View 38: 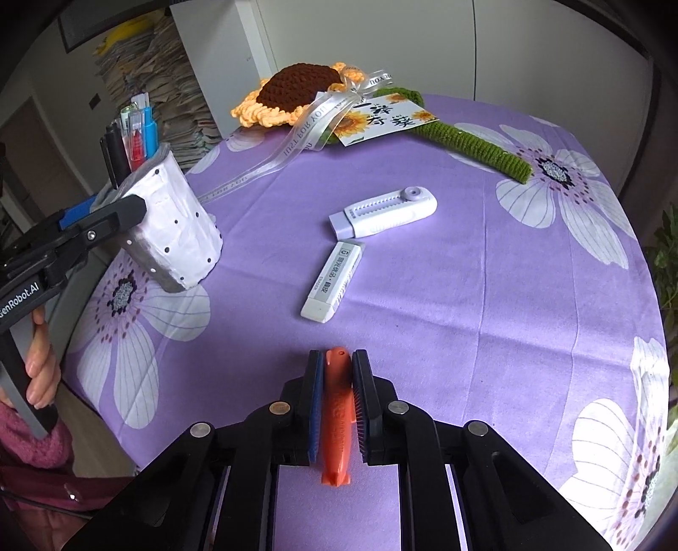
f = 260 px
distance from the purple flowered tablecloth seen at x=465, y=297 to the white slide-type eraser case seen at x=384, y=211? 78 mm
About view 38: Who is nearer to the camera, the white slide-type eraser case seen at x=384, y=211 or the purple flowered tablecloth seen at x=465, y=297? The purple flowered tablecloth
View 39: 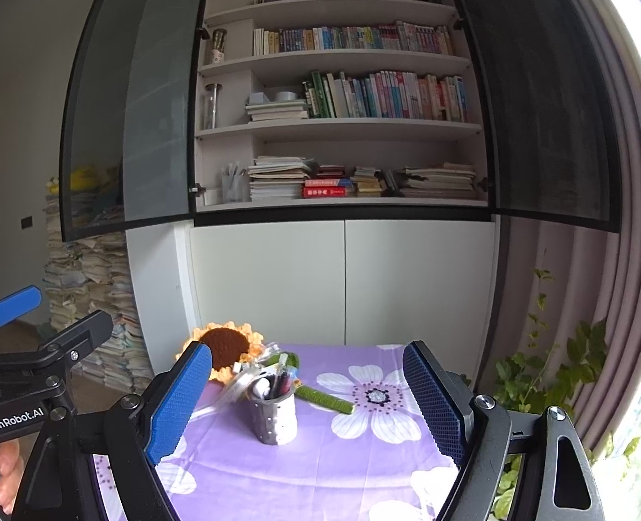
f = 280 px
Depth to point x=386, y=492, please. 276 mm
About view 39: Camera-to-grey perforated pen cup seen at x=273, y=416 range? 363 mm
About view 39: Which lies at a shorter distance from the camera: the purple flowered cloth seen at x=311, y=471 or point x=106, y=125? The purple flowered cloth seen at x=311, y=471
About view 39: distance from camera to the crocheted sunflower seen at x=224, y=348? 563 mm
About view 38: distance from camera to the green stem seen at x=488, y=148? 192 mm
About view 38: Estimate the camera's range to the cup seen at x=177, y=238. 152 mm
